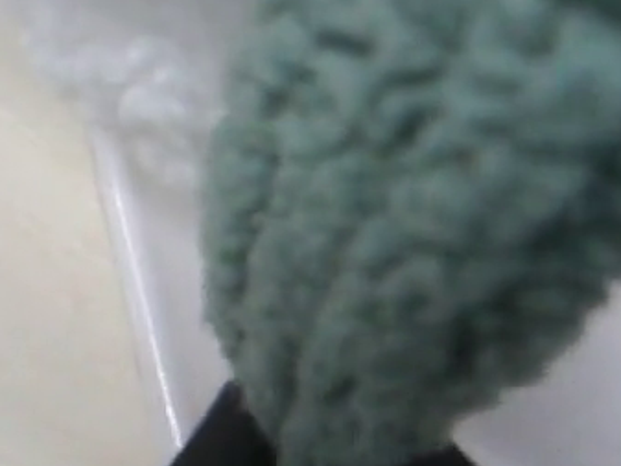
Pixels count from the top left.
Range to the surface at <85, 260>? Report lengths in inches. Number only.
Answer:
7.4
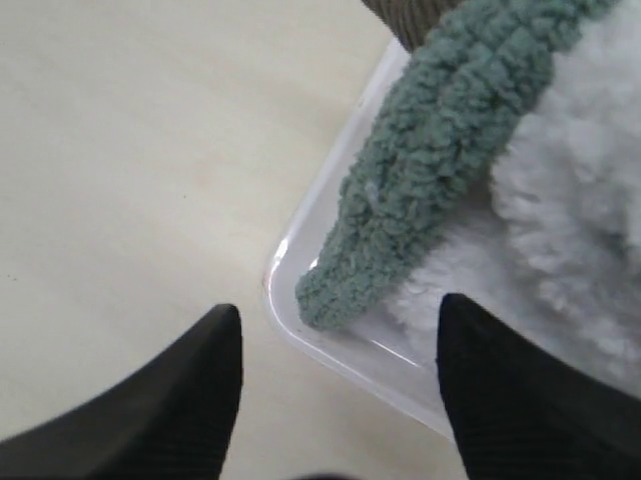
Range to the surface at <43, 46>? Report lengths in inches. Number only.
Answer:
12.4
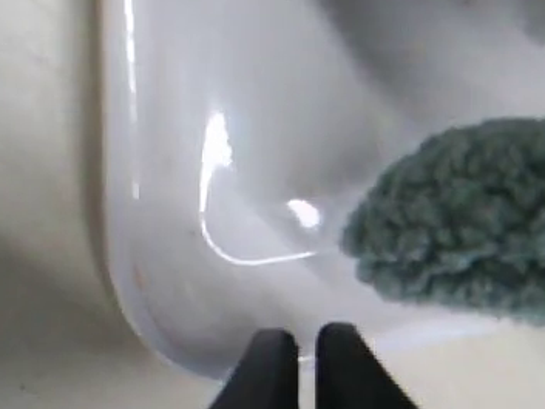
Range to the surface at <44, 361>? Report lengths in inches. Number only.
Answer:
5.1
